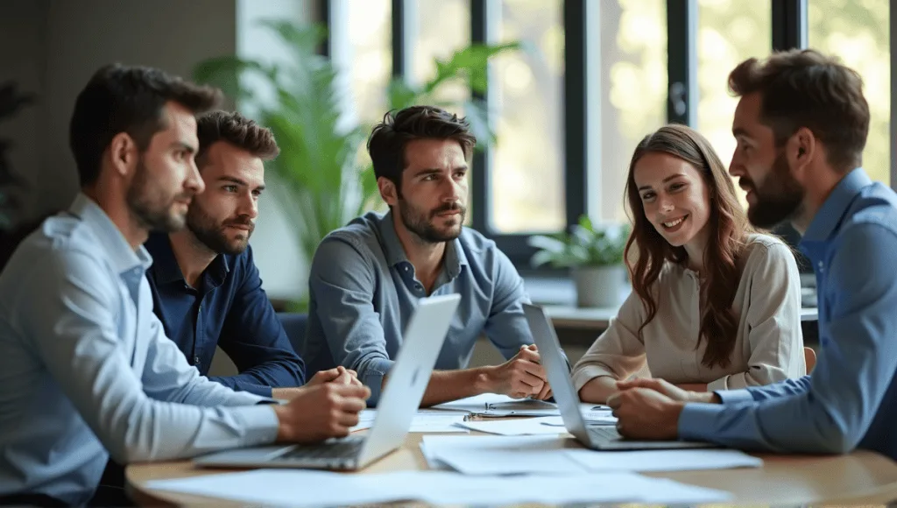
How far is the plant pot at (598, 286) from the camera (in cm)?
388.9
